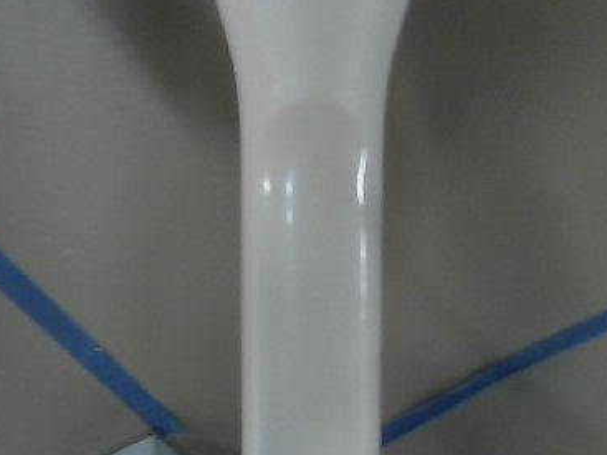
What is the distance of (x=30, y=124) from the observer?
20.0 cm

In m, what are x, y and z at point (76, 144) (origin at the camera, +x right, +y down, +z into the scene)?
(-0.061, -0.022, 0.205)

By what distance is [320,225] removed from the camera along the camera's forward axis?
121 mm

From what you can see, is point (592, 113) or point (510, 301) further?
point (510, 301)

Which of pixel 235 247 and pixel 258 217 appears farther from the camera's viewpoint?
pixel 235 247

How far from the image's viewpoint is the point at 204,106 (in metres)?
0.206

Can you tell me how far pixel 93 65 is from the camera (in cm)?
19.5

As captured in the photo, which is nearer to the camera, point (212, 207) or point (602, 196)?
point (212, 207)

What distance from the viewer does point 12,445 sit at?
0.260 metres

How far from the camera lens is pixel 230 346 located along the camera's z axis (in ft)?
0.828

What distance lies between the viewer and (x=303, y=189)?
121mm

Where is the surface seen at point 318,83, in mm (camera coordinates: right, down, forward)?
(2, -22, 119)

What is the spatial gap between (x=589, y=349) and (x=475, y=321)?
0.160 ft

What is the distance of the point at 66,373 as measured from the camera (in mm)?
247

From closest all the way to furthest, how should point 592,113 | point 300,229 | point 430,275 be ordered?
point 300,229 < point 592,113 < point 430,275

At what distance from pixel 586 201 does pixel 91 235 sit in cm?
15.1

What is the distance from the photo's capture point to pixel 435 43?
0.207m

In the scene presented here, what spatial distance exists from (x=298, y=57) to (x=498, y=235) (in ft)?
0.473

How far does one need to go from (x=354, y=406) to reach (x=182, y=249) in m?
0.116

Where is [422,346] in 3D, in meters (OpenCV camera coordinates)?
(0.041, 0.041, 0.265)

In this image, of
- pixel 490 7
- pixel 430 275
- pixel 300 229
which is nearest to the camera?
pixel 300 229

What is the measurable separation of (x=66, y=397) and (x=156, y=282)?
0.187ft

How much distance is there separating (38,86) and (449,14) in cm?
10.7
